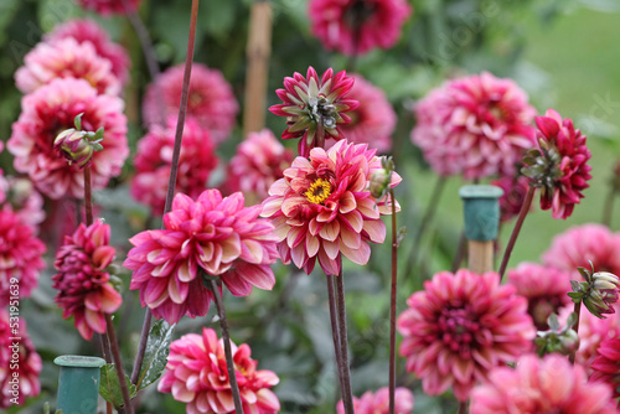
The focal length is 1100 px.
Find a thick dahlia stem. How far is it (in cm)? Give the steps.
Position in the image: (516, 231)
Edges: (500, 281), (532, 187)
Size in pixels = √((532 − 500)² + (281 − 187)²) = 99 px
Actual size ≈ 7.6 cm
Depth = focal length × actual size / size in pixels = 1100 × 7.6 / 99 = 84.4 cm
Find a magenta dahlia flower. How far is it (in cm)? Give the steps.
Position in the image: (201, 254)
Edges: (130, 286), (270, 223)
Size in pixels = √((270 − 130)² + (286 − 223)²) = 154 px
Actual size ≈ 10.6 cm
Depth = focal length × actual size / size in pixels = 1100 × 10.6 / 154 = 75.7 cm
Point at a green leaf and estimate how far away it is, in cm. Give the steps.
Position in the image: (155, 352)
Edges: (144, 387), (165, 321)
Size in pixels = √((165 − 144)² + (387 − 321)²) = 69 px
Actual size ≈ 5.3 cm
Depth = focal length × actual size / size in pixels = 1100 × 5.3 / 69 = 84.5 cm
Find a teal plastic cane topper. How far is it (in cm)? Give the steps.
Position in the image: (481, 211)
Edges: (480, 185), (482, 241)
Size in pixels = √((482 − 480)² + (241 − 185)²) = 56 px
Actual size ≈ 4.8 cm
Depth = focal length × actual size / size in pixels = 1100 × 4.8 / 56 = 94.3 cm
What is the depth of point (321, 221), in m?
0.769
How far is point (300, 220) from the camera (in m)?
0.785
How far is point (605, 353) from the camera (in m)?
0.784
